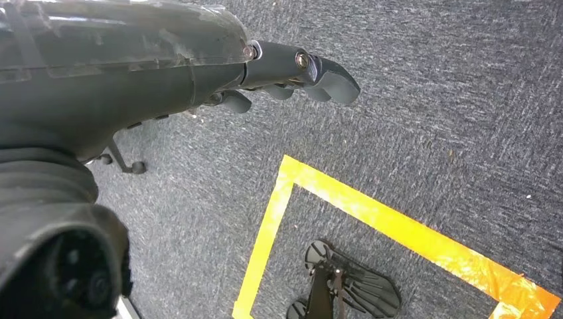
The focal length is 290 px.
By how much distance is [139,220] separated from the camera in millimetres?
911

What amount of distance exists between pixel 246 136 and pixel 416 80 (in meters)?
0.358

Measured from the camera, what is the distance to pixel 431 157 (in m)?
0.425

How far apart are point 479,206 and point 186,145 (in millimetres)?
661

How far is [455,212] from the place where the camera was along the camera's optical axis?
0.409m

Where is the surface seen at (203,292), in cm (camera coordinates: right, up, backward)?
(-20.6, -33.8, -73.7)

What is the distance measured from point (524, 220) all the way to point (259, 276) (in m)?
0.479

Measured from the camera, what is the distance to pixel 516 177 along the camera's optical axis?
1.215ft

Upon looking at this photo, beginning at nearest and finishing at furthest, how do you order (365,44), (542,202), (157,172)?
(542,202) → (365,44) → (157,172)

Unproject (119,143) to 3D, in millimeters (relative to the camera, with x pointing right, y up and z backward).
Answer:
(-563, 61, -980)

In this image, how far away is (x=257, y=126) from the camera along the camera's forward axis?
0.619 m

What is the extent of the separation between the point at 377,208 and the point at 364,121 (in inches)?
5.73

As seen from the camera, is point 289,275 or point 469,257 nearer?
point 469,257

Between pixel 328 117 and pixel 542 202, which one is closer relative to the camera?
pixel 542 202

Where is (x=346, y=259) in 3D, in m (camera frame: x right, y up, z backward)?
(0.109, -0.168, -0.489)

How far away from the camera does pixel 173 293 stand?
32.02 inches

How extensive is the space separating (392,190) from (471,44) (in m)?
0.235

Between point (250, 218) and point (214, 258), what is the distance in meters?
0.168

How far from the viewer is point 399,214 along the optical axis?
0.452 meters

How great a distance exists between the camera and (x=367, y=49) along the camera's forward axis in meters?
0.476

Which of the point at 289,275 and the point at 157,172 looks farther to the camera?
the point at 157,172

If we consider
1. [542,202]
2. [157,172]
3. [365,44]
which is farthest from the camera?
[157,172]

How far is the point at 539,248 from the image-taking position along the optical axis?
0.358 meters
